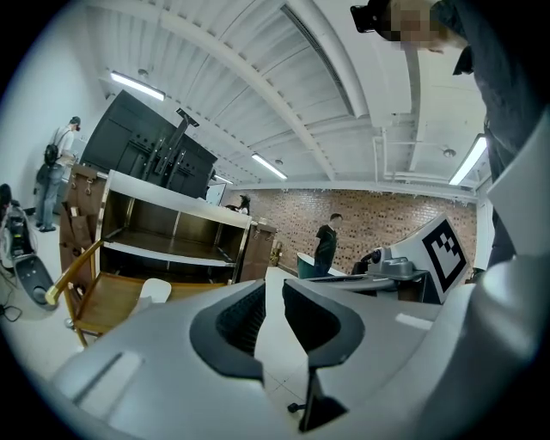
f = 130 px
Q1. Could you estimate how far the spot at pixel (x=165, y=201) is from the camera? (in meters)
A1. Roughly 0.459 m.

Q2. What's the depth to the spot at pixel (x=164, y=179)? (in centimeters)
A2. Roughly 86.3 cm.

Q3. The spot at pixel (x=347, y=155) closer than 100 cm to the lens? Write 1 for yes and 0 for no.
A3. 0

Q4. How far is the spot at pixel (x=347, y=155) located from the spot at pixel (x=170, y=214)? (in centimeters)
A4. Roughly 304.3 cm.

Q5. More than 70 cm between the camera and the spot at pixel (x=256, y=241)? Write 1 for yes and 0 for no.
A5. 1

